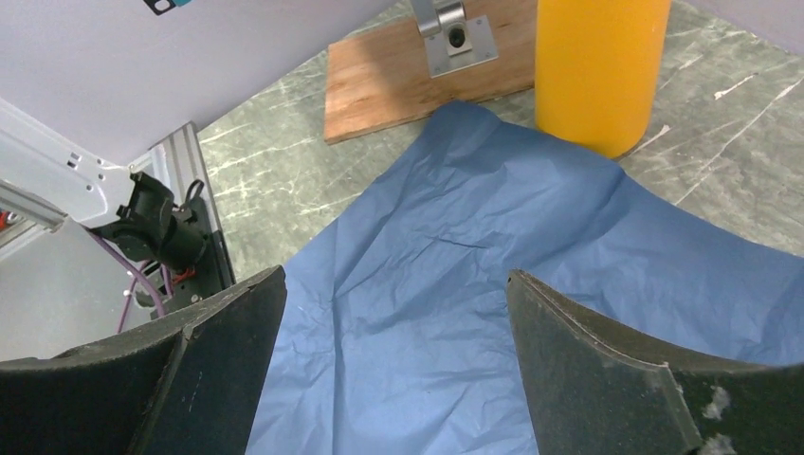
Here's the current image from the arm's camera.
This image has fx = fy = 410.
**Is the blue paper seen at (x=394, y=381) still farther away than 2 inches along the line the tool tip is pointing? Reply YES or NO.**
YES.

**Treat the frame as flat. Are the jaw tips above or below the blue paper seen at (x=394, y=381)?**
Above.

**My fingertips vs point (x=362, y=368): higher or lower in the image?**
Higher.

